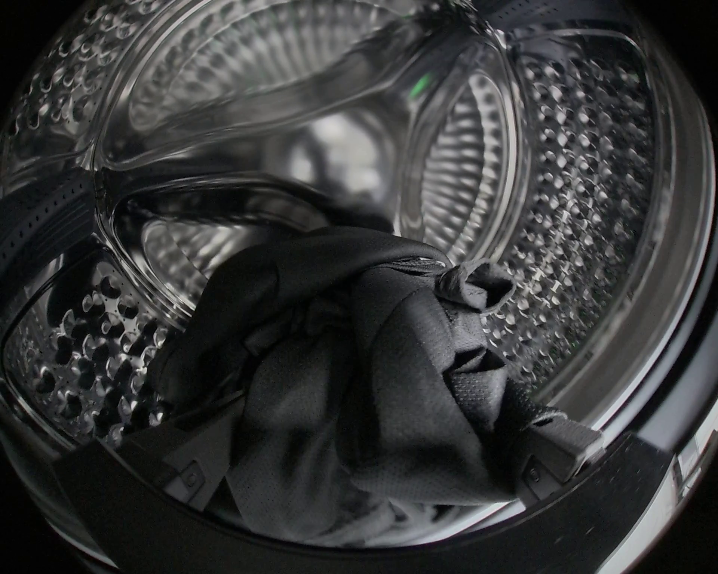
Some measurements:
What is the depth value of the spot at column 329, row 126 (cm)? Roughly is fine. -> The distance between the lens and the spot at column 329, row 126 is 12 cm.
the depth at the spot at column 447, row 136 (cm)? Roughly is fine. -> From the viewpoint of this photo, the spot at column 447, row 136 is 17 cm away.
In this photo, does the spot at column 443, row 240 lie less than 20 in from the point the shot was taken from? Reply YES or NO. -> YES
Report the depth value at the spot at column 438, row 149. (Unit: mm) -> The camera is separated from the spot at column 438, row 149 by 173 mm.
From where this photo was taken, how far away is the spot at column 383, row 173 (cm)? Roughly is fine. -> Measured from the camera, the spot at column 383, row 173 is 15 cm away.
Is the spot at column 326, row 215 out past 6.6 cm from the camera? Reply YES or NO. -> YES
